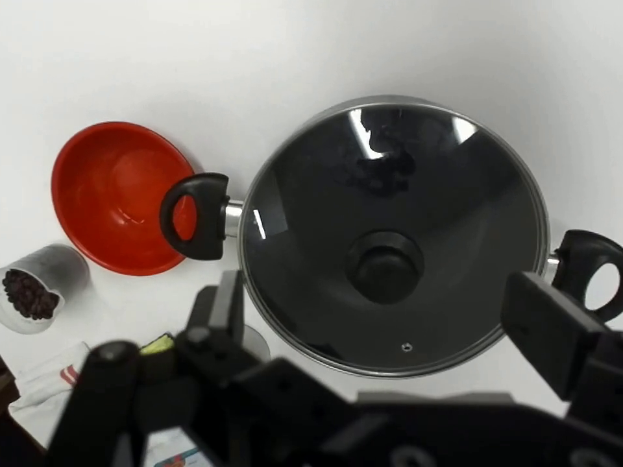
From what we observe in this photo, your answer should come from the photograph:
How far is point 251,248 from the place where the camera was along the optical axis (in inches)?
16.43

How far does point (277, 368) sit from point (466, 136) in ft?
0.99

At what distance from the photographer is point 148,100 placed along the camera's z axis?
484mm

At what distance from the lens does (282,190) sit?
0.39 metres

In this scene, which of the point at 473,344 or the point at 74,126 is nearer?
the point at 473,344

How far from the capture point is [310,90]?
462 mm

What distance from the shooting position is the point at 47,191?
0.54 m

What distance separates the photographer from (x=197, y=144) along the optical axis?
495mm

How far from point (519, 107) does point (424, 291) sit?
19.3cm

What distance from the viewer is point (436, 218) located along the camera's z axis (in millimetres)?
379

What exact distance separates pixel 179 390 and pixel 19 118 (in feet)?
1.71

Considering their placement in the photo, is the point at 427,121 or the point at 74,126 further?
the point at 74,126

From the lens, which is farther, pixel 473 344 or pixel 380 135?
pixel 473 344

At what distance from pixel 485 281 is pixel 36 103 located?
0.49 metres

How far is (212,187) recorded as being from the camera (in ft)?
1.33

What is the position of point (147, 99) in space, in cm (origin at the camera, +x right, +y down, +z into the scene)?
(-17.0, -13.9, 48.4)

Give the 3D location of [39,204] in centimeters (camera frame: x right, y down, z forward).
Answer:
(-32.1, -3.4, 54.3)

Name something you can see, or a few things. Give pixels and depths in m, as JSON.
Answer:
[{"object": "central black knob", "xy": [385, 272], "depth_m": 0.358}]
